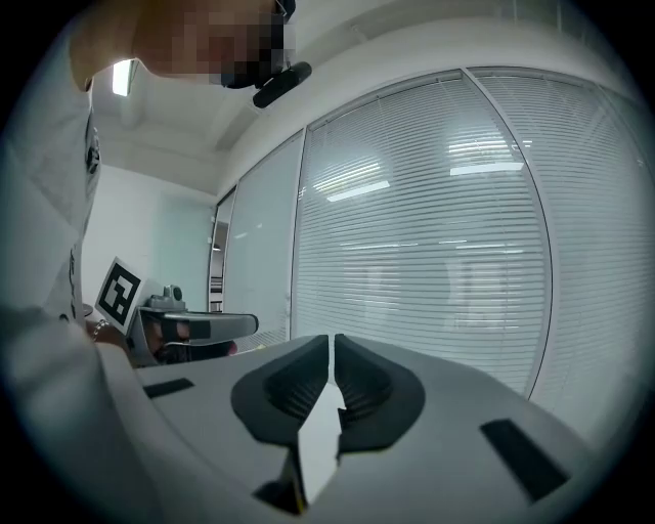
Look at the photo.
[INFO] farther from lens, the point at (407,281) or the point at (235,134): point at (235,134)
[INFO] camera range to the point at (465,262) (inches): 15.4
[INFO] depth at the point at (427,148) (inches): 18.7
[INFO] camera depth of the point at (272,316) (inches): 34.7
